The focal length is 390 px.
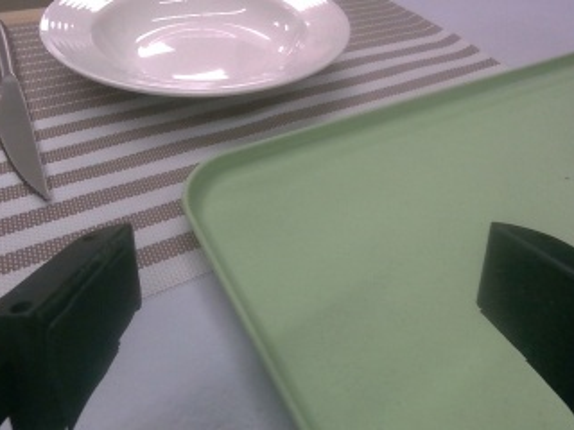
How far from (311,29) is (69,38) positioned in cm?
16.5

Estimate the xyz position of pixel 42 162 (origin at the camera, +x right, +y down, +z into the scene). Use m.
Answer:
(-0.135, -0.029, 0.207)

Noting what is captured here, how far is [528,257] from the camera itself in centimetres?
7.9

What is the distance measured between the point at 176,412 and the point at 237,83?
0.170 m

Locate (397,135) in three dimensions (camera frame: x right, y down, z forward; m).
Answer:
(0.069, -0.050, 0.247)

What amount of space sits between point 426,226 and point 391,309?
5.4 centimetres

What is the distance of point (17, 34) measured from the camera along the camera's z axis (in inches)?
11.77

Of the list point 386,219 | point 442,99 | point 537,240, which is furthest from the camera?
point 442,99

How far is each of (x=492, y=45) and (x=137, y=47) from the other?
0.309 m

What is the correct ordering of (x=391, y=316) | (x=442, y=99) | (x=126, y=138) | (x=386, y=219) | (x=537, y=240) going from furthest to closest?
(x=442, y=99) → (x=126, y=138) → (x=386, y=219) → (x=391, y=316) → (x=537, y=240)

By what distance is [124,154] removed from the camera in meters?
0.217

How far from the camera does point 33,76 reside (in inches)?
10.40

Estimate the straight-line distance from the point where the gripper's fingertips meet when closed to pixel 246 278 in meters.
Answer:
0.064

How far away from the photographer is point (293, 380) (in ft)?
0.471

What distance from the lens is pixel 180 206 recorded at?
0.196 metres

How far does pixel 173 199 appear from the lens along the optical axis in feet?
0.652

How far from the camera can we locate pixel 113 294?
0.250 feet

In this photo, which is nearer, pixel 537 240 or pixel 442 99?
pixel 537 240

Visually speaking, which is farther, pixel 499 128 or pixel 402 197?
pixel 499 128

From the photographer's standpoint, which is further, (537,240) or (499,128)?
(499,128)

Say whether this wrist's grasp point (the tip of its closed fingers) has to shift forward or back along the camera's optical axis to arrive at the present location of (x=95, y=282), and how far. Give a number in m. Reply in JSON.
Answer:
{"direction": "back", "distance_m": 0.044}

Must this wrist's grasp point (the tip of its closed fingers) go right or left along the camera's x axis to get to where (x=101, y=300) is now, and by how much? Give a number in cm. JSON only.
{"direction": "left", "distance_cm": 4.0}

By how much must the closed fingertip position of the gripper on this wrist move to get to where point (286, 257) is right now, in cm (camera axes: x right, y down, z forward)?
(-0.5, 1.2, 6.6)

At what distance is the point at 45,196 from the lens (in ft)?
0.620

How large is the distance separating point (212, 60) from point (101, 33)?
0.080m

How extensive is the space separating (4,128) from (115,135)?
0.209ft

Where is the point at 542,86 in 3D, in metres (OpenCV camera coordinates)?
(0.199, -0.100, 0.310)
